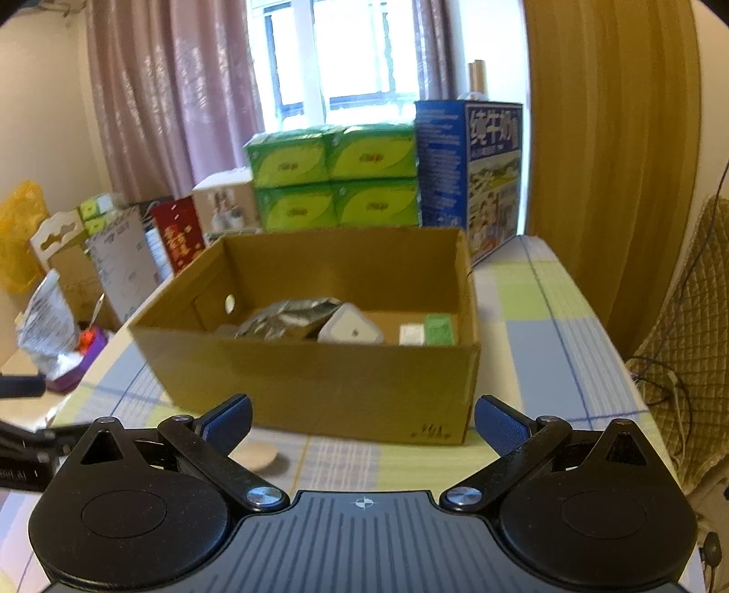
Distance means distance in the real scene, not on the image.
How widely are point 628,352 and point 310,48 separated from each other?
1.771 metres

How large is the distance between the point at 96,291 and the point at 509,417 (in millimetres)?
1321

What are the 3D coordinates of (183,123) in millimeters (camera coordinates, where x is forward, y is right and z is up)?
(1262, -844, 903)

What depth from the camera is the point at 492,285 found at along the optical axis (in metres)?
0.512

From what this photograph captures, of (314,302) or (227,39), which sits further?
(227,39)

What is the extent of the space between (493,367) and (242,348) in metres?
0.275

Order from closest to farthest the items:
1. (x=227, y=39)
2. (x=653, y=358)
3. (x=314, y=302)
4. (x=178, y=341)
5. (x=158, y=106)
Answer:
(x=178, y=341) < (x=314, y=302) < (x=653, y=358) < (x=227, y=39) < (x=158, y=106)

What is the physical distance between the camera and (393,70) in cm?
155.8

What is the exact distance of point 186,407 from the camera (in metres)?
0.357

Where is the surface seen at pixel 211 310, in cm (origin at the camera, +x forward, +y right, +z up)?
(43.4, -20.5, 0.7)

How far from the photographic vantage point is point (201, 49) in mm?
1059

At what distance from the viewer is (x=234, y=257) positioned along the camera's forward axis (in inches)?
18.38

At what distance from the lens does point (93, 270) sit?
91.2 centimetres

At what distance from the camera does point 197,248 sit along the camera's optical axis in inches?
23.94

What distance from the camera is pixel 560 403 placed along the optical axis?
12.53 inches

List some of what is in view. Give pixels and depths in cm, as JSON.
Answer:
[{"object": "cardboard box", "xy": [319, 388], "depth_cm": 27.5}, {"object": "tall blue carton", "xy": [495, 178], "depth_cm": 50.9}]

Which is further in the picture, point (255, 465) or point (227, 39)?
point (227, 39)

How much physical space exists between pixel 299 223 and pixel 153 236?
1.127 meters
